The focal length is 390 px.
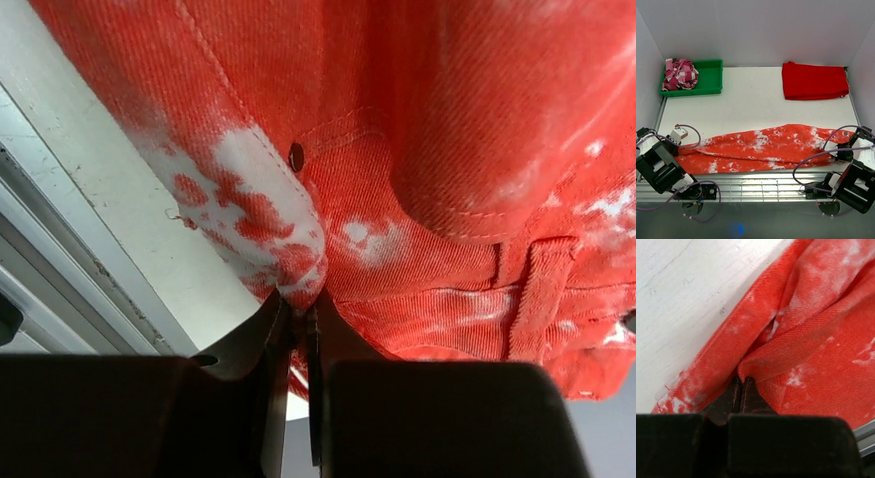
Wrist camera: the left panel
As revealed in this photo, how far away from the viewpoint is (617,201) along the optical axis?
12.0 centimetres

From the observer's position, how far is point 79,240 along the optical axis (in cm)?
13.2

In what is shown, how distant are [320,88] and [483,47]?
4.1 cm

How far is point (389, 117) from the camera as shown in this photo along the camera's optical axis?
0.10 m

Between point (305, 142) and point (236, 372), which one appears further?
point (305, 142)

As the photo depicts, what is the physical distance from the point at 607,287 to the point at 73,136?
0.18m

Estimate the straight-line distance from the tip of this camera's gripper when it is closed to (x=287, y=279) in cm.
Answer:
3.5

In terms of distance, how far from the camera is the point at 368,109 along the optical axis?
9.8 cm

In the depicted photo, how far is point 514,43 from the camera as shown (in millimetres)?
65

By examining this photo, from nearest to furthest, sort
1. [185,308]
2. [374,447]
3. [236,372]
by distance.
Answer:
[374,447], [236,372], [185,308]

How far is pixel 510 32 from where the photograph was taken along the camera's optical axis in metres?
0.06

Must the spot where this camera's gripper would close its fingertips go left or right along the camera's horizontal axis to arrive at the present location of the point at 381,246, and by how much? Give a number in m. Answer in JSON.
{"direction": "right", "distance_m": 0.026}

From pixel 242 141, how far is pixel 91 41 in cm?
3.4

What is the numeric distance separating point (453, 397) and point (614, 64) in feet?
0.25

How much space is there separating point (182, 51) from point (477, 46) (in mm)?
56

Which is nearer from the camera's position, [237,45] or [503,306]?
[237,45]

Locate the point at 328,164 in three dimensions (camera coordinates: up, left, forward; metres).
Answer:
(0.022, -0.003, 0.108)

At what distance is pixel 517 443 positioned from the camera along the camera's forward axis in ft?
0.10

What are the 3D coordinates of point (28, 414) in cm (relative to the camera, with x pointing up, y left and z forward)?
(-1.3, 2.3, 3.1)

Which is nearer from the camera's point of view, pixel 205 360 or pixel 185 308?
pixel 205 360

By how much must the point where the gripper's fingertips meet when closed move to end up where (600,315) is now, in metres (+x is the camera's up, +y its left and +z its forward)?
(-0.011, -0.117, 0.002)

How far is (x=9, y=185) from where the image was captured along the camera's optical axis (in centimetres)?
11.5

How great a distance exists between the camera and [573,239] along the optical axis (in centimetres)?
12.9

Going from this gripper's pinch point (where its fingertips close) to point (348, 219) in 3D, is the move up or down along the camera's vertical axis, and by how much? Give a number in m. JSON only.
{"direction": "up", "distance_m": 0.024}

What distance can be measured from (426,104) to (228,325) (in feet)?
0.42

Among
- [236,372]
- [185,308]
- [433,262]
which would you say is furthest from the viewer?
[185,308]

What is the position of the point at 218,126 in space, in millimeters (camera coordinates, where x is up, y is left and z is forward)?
(26, 22, 84)
